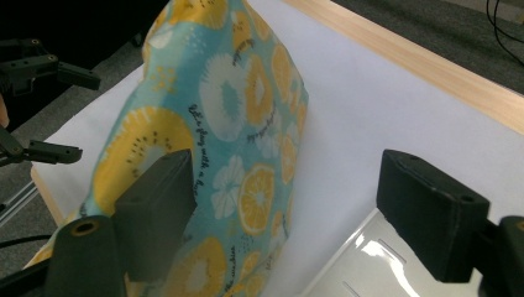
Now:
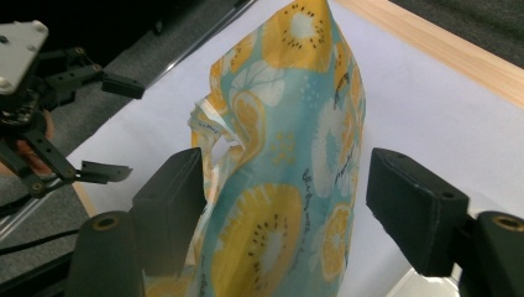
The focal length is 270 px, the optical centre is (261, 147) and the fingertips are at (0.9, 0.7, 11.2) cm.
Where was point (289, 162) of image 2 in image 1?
[169, 91]
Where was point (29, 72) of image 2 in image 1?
out of view
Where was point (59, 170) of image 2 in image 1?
[6, 147]
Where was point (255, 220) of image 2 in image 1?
[135, 135]
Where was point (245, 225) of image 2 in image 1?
[126, 139]
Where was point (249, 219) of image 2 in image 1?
[129, 134]
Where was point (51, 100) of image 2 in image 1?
[3, 85]
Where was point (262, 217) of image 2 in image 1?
[141, 132]
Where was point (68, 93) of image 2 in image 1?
[23, 81]
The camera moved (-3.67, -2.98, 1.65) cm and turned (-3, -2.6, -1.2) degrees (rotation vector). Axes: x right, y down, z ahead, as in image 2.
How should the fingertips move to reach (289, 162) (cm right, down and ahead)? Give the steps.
In image 1: (169, 91)
Lens distortion: small
Without the rotation = (169, 91) rotated by (3, 2.6, 1.2) degrees = (183, 75)
Disparity in x = 183 − 289 = -106 px
Pixels from centre = 183 − 261 = -78 px
Depth = (focal length × move right − pixels from centre × move ahead) / disparity = (270 × (-3.67) − (-78) × 1.65) / (-106) = (-990.9 − (-128.7)) / (-106) = -862.2 / (-106) = 8.1 cm
Right of the camera = (x − centre x) × depth / focal length = (289 − 261) × 8.1 / 270 = 0.8 cm
Down from the camera = (y − centre y) × depth / focal length = (162 − 147) × 8.1 / 270 = 0.5 cm
From the fingertips = (right, down, depth) − fingertips = (0.8, 0.5, 8.1) − (0.9, 0.7, 11.2) = (-0.1, -0.2, -3.1) cm
Between the fingers? maybe
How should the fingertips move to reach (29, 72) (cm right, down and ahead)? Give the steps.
In image 1: out of view, so can't triangulate
Estimated depth ≈ 21.9 cm
Right of the camera ≈ -19.1 cm
Down from the camera ≈ -6.2 cm
From the fingertips = (right, down, depth) − fingertips = (-19.1, -6.2, 21.9) − (0.9, 0.7, 11.2) = (-20.0, -6.9, 10.7) cm
Between the fingers? no
